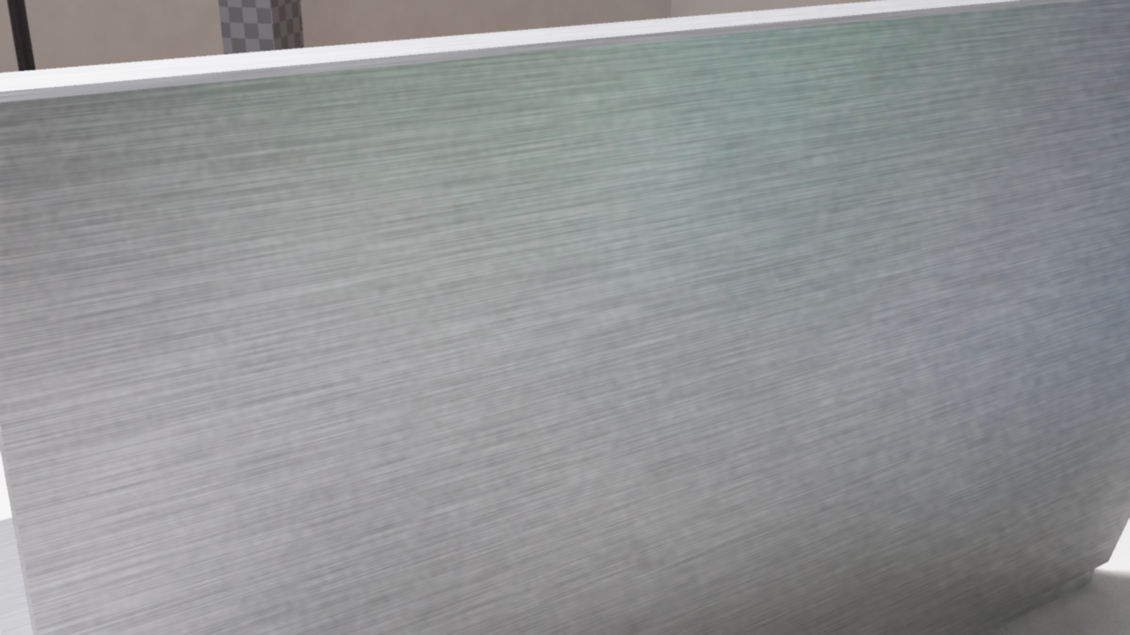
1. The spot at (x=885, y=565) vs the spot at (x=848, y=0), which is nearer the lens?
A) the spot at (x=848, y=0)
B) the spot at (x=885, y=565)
B)
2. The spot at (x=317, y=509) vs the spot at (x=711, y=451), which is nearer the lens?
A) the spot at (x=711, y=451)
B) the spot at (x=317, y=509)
B)
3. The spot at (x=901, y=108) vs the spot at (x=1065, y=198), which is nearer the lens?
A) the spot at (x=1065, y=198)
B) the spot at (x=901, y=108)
B)
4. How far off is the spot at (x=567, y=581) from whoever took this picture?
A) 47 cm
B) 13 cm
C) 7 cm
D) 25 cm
D)
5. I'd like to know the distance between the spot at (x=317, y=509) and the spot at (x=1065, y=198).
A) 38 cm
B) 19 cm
B)
